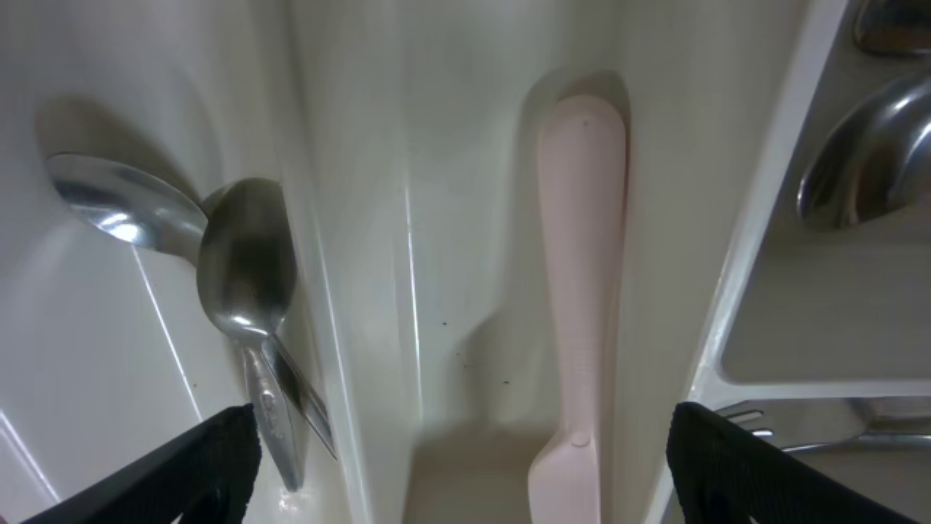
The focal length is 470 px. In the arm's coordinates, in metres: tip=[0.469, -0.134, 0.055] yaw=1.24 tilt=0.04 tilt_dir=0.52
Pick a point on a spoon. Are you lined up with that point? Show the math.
Spoon: at (118, 197)
Going straight down, the gripper lands at: (458, 282)
Gap right in the image ≈ -0.086 m
Gap up in the image ≈ 0.033 m
Image right, in the arm's axes = (cos(yaw), sin(yaw)) = (cos(1.24), sin(1.24)) = (0.325, 0.946)
Image up, in the arm's axes = (-sin(yaw), cos(yaw)) = (-0.946, 0.325)
Move = gap right × image right + gap up × image up = -0.086 × (0.325, 0.946) + 0.033 × (-0.946, 0.325) = (-0.059, -0.071) m
Goal = tip + move = (0.469, -0.134) + (-0.059, -0.071) = (0.410, -0.205) m
Distance to move = √((-0.059)² + (-0.071)²) = 0.092 m
Lined up (within 0.02 m)? 0.092 ≥ 0.02, so no
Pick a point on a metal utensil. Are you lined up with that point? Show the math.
Metal utensil: at (248, 268)
Going straight down, the gripper lands at: (458, 282)
Gap right in the image ≈ -0.060 m
Gap up in the image ≈ 0.010 m
Image right, in the arm's axes = (cos(yaw), sin(yaw)) = (cos(1.24), sin(1.24)) = (0.325, 0.946)
Image up, in the arm's axes = (-sin(yaw), cos(yaw)) = (-0.946, 0.325)
Move = gap right × image right + gap up × image up = -0.060 × (0.325, 0.946) + 0.010 × (-0.946, 0.325) = (-0.029, -0.054) m
Goal = tip + move = (0.469, -0.134) + (-0.029, -0.054) = (0.440, -0.188) m
Distance to move = √((-0.029)² + (-0.054)²) = 0.061 m
Lined up (within 0.02 m)? 0.061 ≥ 0.02, so no
